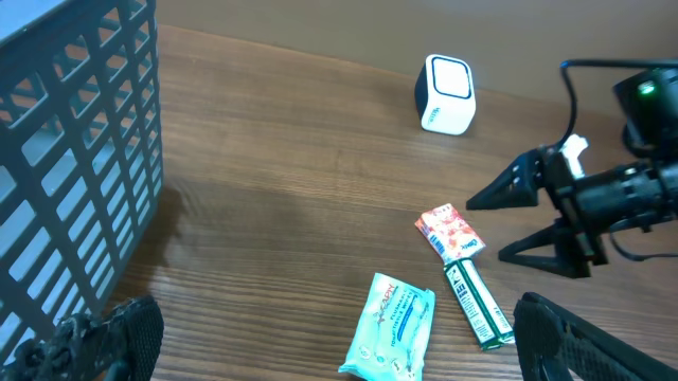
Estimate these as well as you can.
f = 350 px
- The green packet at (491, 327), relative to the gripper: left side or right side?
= right
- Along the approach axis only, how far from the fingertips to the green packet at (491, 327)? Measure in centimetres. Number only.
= 18.6
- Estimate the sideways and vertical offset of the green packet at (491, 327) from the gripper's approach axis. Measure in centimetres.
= 15.7 to the right, then 21.1 down
